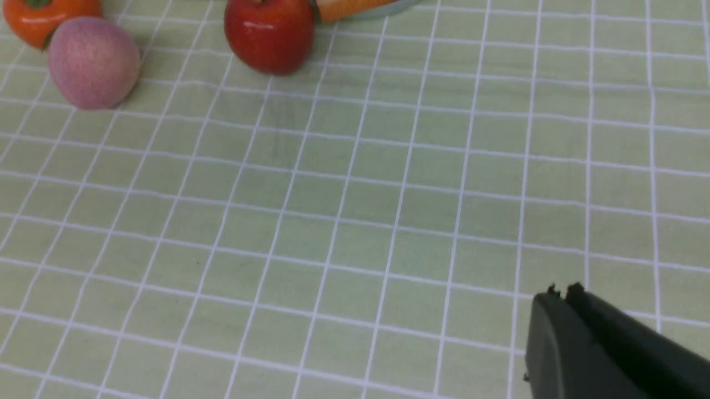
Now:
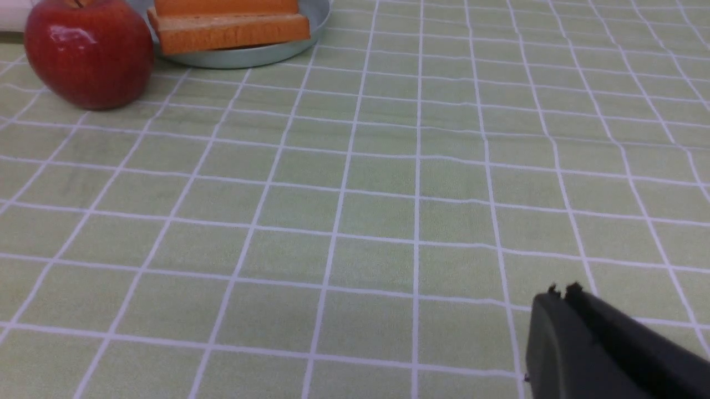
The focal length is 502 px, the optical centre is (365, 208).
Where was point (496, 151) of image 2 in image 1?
[599, 106]
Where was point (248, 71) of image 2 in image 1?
[386, 18]
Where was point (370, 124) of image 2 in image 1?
[491, 78]
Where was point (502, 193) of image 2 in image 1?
[598, 151]
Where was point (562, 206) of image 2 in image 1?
[648, 164]
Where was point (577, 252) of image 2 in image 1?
[649, 209]
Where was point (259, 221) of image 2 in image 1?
[408, 180]
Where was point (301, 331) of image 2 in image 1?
[442, 266]
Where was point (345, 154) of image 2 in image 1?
[469, 113]
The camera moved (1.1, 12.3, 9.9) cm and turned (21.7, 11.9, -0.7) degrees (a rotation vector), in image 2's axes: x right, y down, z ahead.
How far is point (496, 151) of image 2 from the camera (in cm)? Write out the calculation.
In image 1: (599, 106)
Lens distortion: small
Corrected for the turn = (599, 106) rotated by (-21.7, -11.9, 0.7) degrees = (480, 302)
Shift in y = 302 - 151 = 151 px
Pixels from centre = 302 - 208 = 94 px
Depth = (focal length × move down - pixels from centre × move ahead) / shift = (502 × 12.3 - 94 × 9.9) / 151 = (6174.6 - 930.6) / 151 = 5244 / 151 = 34.7 cm
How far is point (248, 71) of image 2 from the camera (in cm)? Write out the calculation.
In image 1: (386, 18)
Lens distortion: small
Corrected for the turn = (386, 18) rotated by (-21.7, -11.9, 0.7) degrees = (283, 216)
Shift in y = 216 - 71 = 145 px
Pixels from centre = 216 - 208 = 8 px
Depth = (focal length × move down - pixels from centre × move ahead) / shift = (502 × 12.3 - 8 × 9.9) / 145 = (6174.6 - 79.2) / 145 = 6095.4 / 145 = 42.0 cm
